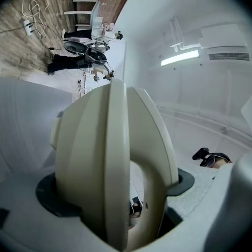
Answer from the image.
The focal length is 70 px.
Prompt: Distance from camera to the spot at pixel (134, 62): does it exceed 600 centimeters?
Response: no

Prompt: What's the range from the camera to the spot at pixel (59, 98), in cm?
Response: ~46.3 centimeters

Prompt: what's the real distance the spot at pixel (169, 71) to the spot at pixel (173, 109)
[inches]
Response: ~55.0 inches

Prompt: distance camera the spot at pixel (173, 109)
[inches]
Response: ~90.6 inches

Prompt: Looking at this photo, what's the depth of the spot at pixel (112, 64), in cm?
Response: ~423.7 centimeters

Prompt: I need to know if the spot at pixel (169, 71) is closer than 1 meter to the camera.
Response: no

